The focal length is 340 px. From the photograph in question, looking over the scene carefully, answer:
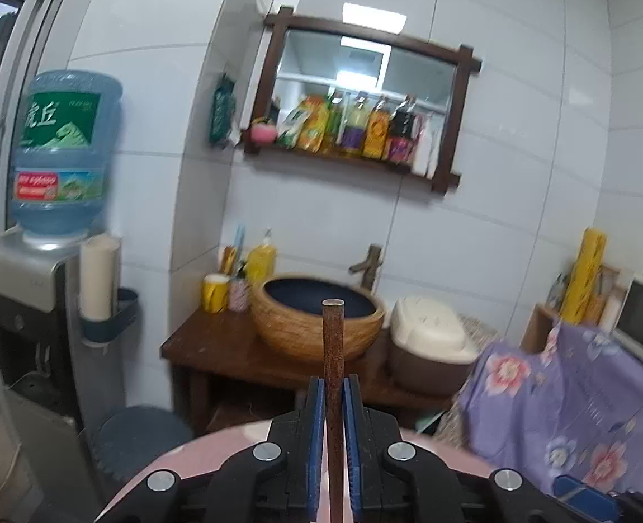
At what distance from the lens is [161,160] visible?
76.7 cm

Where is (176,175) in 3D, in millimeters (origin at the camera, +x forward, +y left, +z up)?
(776, 354, 216)

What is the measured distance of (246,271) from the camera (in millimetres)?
1128

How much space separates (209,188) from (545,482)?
136.8 cm

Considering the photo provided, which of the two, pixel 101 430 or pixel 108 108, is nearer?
pixel 108 108

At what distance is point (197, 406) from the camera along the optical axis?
86.4cm

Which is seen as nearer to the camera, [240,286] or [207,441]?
[207,441]

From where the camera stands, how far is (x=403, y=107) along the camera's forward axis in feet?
3.304

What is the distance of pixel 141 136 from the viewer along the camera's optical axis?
0.752 metres

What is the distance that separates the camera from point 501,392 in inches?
30.66

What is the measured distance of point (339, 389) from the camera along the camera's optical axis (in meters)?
0.109

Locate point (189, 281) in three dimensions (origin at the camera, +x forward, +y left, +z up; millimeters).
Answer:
(973, 394, -54)

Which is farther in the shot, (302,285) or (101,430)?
(302,285)

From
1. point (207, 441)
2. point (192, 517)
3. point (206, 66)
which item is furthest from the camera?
point (206, 66)

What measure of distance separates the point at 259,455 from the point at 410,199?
1.171 meters

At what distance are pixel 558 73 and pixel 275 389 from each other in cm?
163.7

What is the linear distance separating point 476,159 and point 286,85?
724mm

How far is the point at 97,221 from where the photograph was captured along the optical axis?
0.744m

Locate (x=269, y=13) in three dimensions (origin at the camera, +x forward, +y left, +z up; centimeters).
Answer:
(101.0, 19.6, 92.0)

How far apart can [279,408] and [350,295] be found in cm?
42.3

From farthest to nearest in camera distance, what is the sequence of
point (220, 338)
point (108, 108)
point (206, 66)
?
point (220, 338), point (206, 66), point (108, 108)

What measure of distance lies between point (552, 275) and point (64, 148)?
166.4cm

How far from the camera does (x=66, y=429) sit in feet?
2.041
